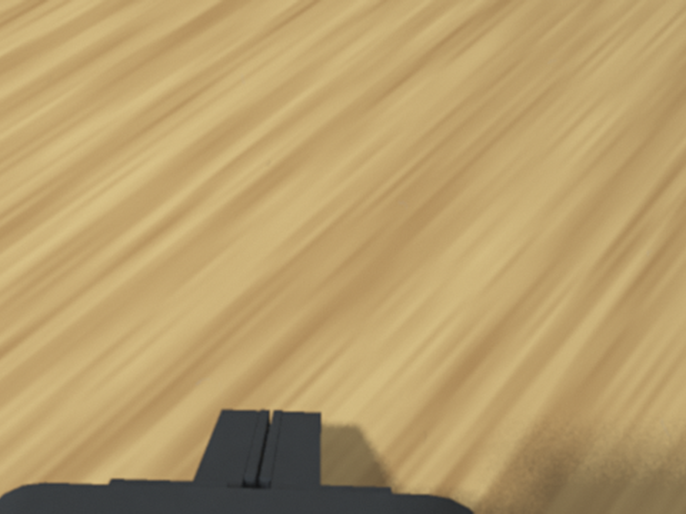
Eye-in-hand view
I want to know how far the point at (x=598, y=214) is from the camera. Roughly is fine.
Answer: 19 centimeters
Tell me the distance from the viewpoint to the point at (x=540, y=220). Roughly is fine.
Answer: 19 centimeters
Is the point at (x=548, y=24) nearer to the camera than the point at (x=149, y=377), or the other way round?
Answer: the point at (x=149, y=377)
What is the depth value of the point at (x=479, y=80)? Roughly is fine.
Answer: 21 centimeters
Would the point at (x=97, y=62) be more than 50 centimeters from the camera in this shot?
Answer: nope
